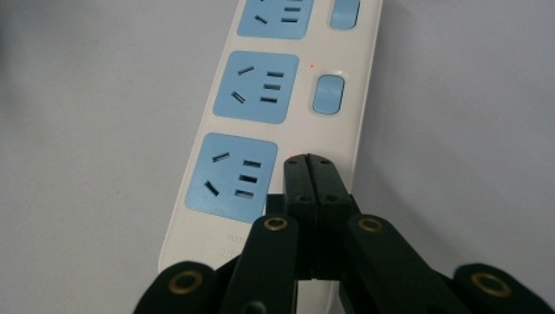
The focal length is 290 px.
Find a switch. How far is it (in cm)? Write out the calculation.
Location: (329, 96)
Edge pixels: (315, 92), (341, 97)
Apparent size = sqrt((341 - 315)**2 + (97 - 92)**2) = 26 px
Real size ~ 1.1 cm
Depth = focal length * real size / apparent size = 290 * 1.1 / 26 = 12.3 cm
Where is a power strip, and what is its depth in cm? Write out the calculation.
Location: (284, 111)
Edge pixels: (203, 115), (355, 160)
Apparent size = sqrt((355 - 203)**2 + (160 - 115)**2) = 159 px
Real size ~ 6.9 cm
Depth = focal length * real size / apparent size = 290 * 6.9 / 159 = 12.6 cm
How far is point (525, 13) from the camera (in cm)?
13.9
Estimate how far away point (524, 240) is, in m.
0.112
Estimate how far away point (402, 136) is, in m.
0.135
